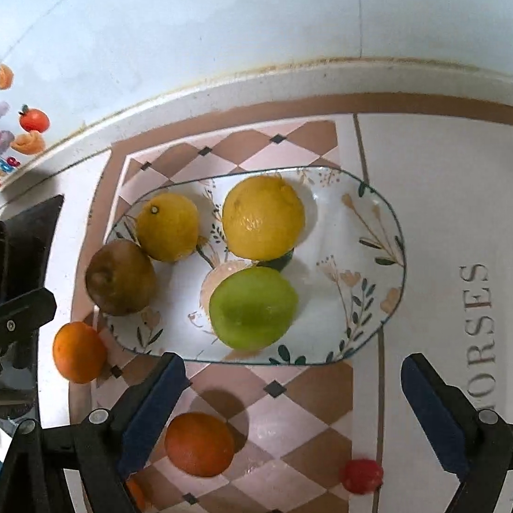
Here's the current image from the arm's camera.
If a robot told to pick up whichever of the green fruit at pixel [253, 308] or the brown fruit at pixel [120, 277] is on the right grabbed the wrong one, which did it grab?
the brown fruit
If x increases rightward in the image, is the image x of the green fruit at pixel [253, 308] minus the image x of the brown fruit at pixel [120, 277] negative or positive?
positive
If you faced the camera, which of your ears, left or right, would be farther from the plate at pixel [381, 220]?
right
